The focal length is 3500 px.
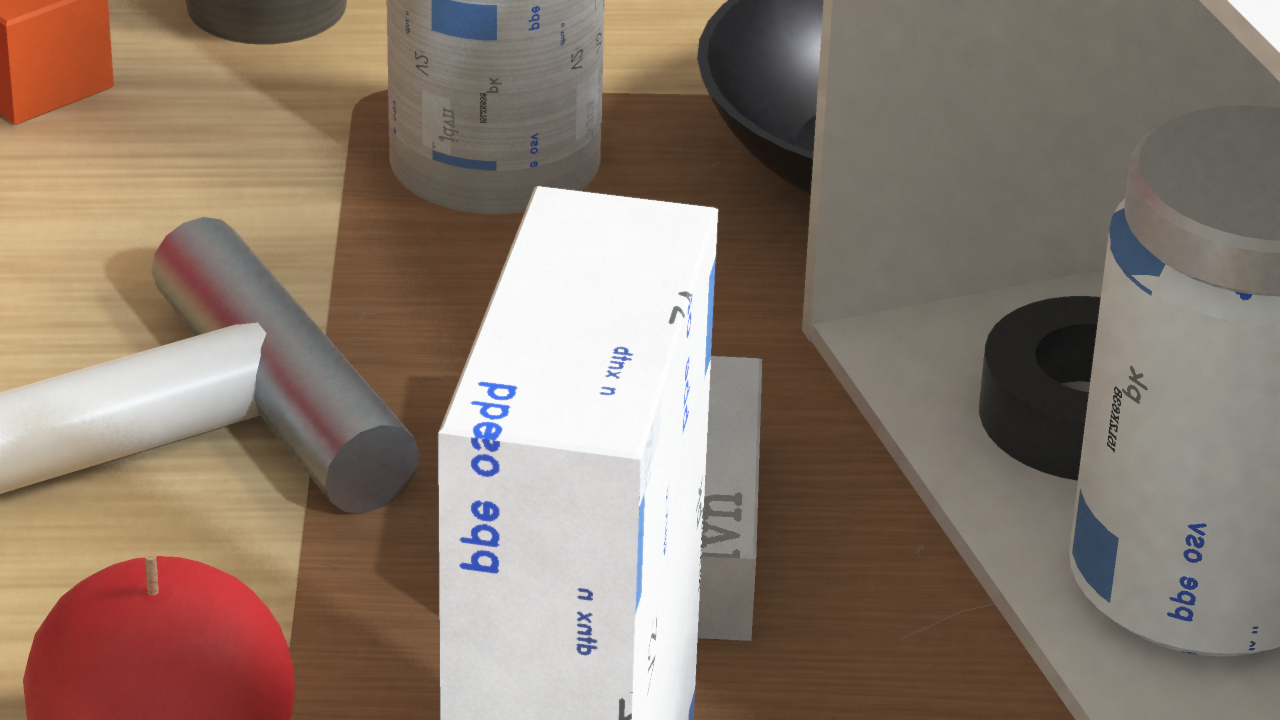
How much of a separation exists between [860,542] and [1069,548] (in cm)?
5.3

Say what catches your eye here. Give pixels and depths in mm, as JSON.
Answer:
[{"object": "hammer", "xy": [216, 384], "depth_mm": 914}]

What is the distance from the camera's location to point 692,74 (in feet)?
3.577

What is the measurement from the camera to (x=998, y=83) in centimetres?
94.4

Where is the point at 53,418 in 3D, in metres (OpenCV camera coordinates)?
(-0.150, 0.015, 0.895)

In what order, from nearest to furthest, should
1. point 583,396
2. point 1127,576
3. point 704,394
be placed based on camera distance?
point 583,396
point 704,394
point 1127,576

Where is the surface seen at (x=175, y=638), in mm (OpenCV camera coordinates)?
(-103, 62, 776)

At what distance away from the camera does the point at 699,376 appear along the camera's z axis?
711 millimetres

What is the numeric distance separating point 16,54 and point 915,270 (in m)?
0.279

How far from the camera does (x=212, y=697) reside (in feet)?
2.543

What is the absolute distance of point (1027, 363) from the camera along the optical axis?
923 millimetres

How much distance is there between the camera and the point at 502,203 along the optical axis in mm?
1019

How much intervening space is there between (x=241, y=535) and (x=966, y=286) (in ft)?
0.727

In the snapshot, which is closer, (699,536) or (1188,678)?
(699,536)

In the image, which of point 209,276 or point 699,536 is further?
point 209,276

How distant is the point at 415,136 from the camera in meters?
1.017

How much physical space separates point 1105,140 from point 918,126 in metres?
0.060

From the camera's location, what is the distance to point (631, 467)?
2.093 ft
